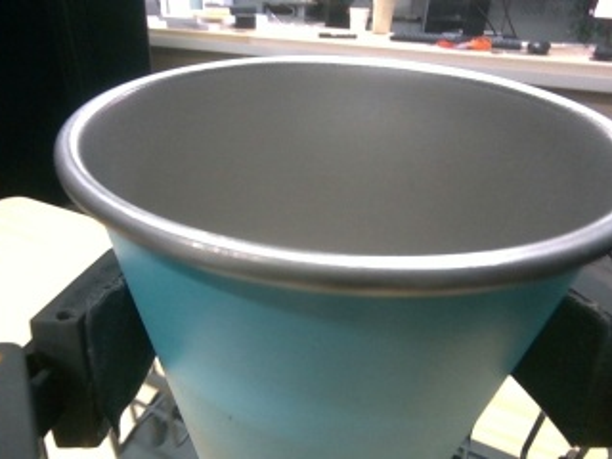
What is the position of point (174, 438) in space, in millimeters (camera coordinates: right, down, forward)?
(-79, 126, 245)

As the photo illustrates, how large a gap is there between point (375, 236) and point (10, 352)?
9.2 centimetres

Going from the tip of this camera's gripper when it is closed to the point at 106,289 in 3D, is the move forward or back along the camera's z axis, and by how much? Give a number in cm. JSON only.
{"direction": "back", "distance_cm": 4.1}

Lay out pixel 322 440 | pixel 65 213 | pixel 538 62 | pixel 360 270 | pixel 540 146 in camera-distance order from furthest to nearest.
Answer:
pixel 538 62, pixel 65 213, pixel 540 146, pixel 322 440, pixel 360 270

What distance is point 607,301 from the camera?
0.072 metres

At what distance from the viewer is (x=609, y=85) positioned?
1.119 meters

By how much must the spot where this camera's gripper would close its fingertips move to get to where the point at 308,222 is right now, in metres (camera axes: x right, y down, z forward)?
(-0.002, -0.009, 0.016)

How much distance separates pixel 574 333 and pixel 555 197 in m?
0.024

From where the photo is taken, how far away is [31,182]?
1.135m

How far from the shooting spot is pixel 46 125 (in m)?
1.133

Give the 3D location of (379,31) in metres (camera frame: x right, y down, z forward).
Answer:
(0.284, -0.770, 1.626)

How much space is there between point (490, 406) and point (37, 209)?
541mm

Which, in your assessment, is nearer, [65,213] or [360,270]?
[360,270]

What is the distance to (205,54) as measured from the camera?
1521mm

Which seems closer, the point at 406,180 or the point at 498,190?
the point at 498,190

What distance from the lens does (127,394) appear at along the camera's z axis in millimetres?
76

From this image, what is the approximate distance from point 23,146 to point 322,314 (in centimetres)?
131.4

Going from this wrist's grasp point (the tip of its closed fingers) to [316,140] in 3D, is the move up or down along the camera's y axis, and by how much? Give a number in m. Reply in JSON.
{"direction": "up", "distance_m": 0.032}

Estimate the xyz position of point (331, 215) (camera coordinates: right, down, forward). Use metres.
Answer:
(0.008, -0.004, 0.127)

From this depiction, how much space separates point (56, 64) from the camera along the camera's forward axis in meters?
1.118

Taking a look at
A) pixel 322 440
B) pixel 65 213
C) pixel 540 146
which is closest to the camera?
pixel 322 440

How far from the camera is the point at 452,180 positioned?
0.332 ft

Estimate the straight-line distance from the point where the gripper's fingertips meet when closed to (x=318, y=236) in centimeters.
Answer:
1.7

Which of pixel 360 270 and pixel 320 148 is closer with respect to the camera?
pixel 360 270

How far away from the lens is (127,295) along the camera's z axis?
7.6 centimetres

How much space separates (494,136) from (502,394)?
0.285m

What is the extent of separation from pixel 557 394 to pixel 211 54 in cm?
163.2
